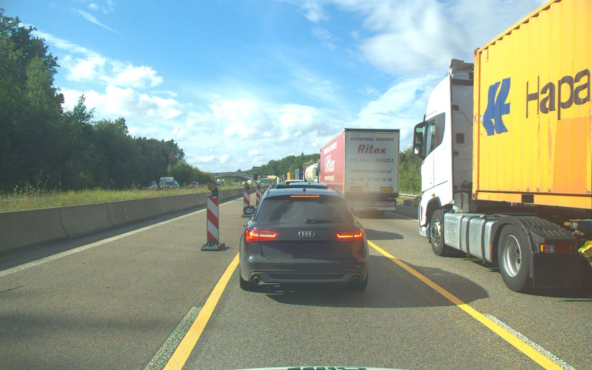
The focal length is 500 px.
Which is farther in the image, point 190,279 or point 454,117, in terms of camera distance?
point 454,117

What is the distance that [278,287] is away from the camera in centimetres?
638

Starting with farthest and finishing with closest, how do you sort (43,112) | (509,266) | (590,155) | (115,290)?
(43,112)
(509,266)
(115,290)
(590,155)

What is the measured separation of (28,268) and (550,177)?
846 centimetres

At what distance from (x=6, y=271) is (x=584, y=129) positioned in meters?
8.92

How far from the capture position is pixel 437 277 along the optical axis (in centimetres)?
834

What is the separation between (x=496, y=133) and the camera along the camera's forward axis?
8.20 metres

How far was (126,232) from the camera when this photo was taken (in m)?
15.0

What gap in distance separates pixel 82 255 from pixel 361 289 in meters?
6.39

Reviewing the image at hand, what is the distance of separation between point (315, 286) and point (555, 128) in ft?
12.2

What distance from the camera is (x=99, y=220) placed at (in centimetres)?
1583

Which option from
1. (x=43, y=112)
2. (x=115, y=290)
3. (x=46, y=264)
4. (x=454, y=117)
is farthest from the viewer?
(x=43, y=112)

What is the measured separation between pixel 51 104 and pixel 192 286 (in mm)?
56409

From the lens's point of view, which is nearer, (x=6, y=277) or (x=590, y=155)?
(x=590, y=155)

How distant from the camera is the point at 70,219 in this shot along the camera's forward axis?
1390cm

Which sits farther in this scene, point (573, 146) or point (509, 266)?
point (509, 266)

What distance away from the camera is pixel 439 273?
28.5 ft

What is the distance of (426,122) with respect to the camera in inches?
470

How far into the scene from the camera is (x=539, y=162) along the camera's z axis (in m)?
6.83

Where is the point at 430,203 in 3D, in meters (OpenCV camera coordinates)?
(3.04, 0.47, 11.65)

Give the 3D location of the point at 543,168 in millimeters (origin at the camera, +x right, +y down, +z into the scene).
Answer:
(3284, -178, 6728)

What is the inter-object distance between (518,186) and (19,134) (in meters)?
54.8

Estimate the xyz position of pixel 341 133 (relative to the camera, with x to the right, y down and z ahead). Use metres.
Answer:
(1.98, -2.28, 24.37)
